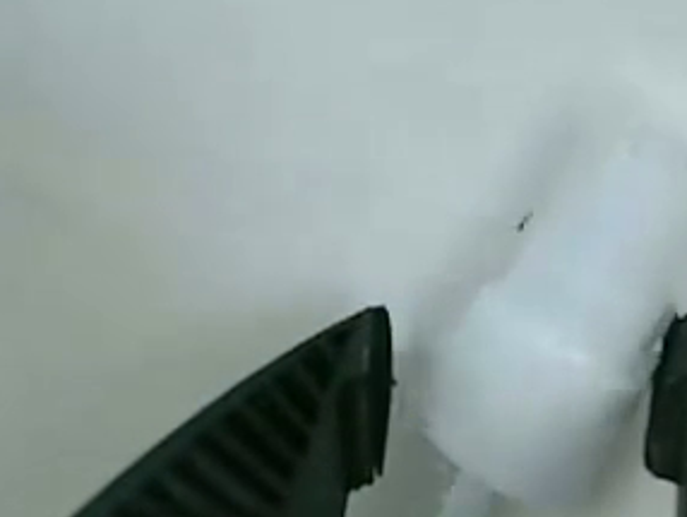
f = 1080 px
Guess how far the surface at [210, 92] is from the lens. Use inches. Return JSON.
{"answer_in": 6.1}
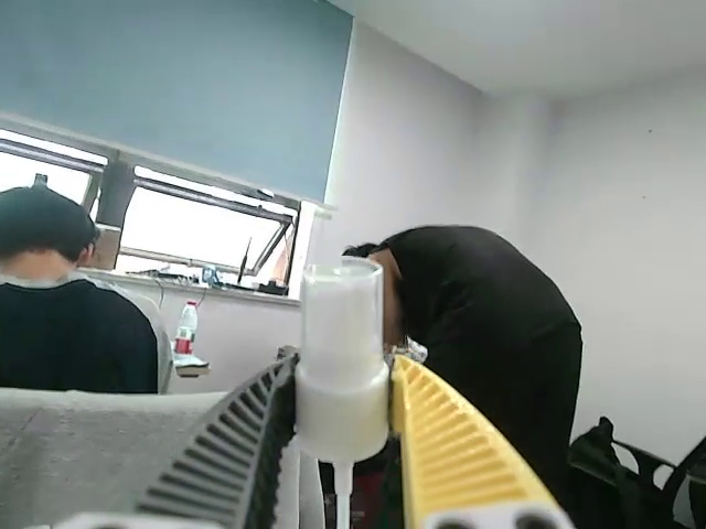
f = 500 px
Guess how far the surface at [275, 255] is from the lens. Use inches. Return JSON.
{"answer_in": 96.7}
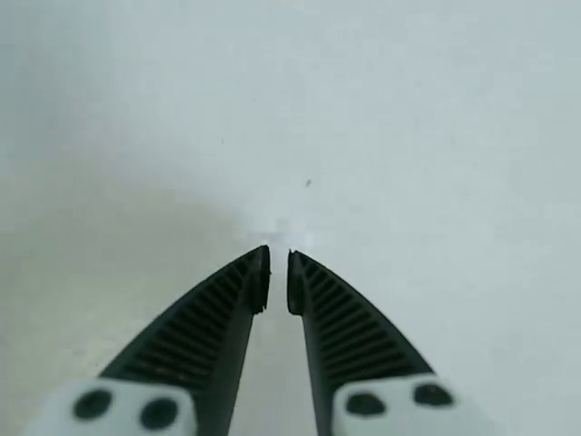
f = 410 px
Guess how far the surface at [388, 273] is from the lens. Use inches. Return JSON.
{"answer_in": 6.5}
